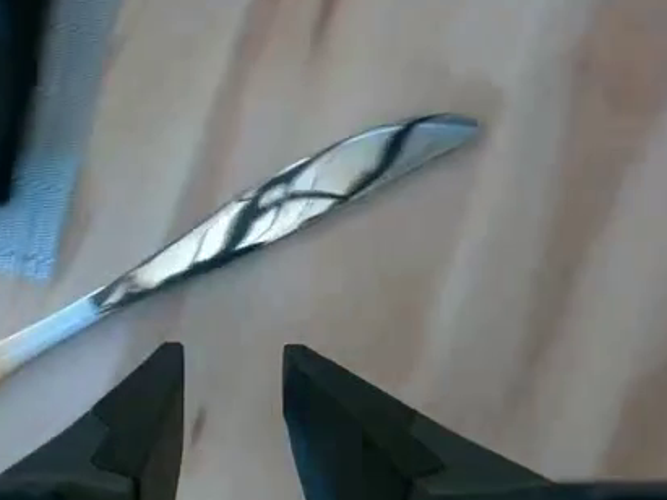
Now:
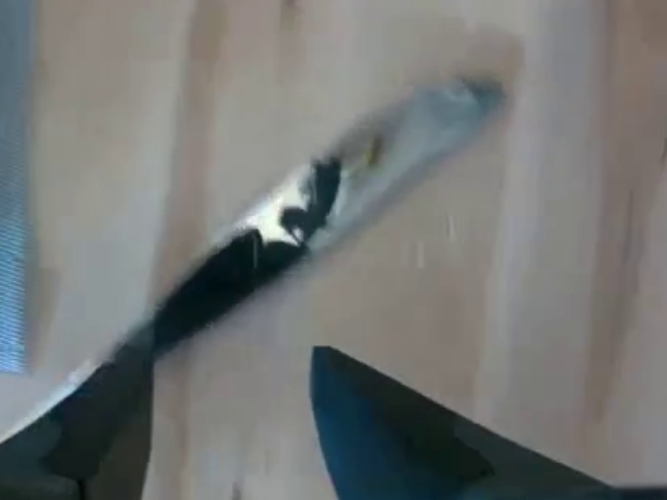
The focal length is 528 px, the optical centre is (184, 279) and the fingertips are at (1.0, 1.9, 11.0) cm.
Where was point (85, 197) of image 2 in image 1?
[127, 153]
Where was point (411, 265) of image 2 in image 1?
[376, 258]
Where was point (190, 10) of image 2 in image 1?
[240, 21]
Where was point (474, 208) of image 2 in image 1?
[439, 220]
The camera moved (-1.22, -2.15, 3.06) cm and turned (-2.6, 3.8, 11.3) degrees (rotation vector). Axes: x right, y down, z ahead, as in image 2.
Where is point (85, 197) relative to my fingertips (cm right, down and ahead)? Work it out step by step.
Match in image 1: (127, 153)
Lens distortion: small
With the camera's turn undone = (127, 153) rotated by (2.6, -3.8, -11.3) degrees = (64, 143)
Parallax in y = 143 − 197 = -54 px
Pixels from centre = 143 − 279 = -136 px
Depth = (focal length × move down − pixels from centre × move ahead) / parallax = (528 × (-2.15) − (-136) × 3.06) / (-54) = (-1135.2 − (-416.16)) / (-54) = -719.04 / (-54) = 13.3 cm
Right of the camera = (x − centre x) × depth / focal length = (85 − 184) × 13.3 / 528 = -2.5 cm
Down from the camera = (y − centre y) × depth / focal length = (197 − 279) × 13.3 / 528 = -2.1 cm
From the fingertips = (right, down, depth) − fingertips = (-2.5, -2.1, 13.3) − (1.0, 1.9, 11.0) = (-3.5, -4.0, 2.3) cm
Would the fingertips close on that exact spot? no
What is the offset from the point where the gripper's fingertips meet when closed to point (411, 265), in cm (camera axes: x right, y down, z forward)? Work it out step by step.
Match in image 1: (376, 258)
Lens distortion: small
With the camera's turn undone = (376, 258) rotated by (2.6, -3.8, -11.3) degrees = (328, 202)
Parallax in x = 328 − 411 = -83 px
Pixels from centre = 328 − 184 = 144 px
Depth = (focal length × move right − pixels from centre × move ahead) / parallax = (528 × (-1.22) − 144 × 3.06) / (-83) = (-644.16 − 440.64) / (-83) = -1084.8 / (-83) = 13.1 cm
Right of the camera = (x − centre x) × depth / focal length = (411 − 184) × 13.1 / 528 = 5.6 cm
Down from the camera = (y − centre y) × depth / focal length = (265 − 279) × 13.1 / 528 = -0.3 cm
From the fingertips = (right, down, depth) − fingertips = (5.6, -0.3, 13.1) − (1.0, 1.9, 11.0) = (4.6, -2.2, 2.1) cm
Would the fingertips close on that exact spot? no
